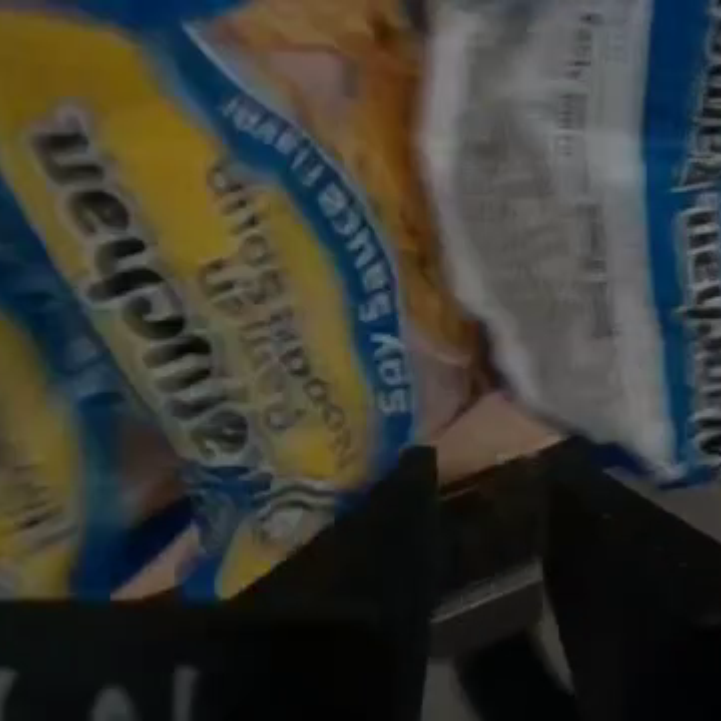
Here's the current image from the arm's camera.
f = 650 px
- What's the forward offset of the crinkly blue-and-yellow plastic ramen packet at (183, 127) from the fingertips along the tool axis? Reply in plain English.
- Looks like 3.6 cm.
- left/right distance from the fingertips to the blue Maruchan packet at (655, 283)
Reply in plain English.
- 3.5 cm right, approximately.
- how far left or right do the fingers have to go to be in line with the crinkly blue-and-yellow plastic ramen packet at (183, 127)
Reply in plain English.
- About 5.9 cm left.
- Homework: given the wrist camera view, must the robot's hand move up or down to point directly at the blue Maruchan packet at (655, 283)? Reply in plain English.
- In the picture, up.
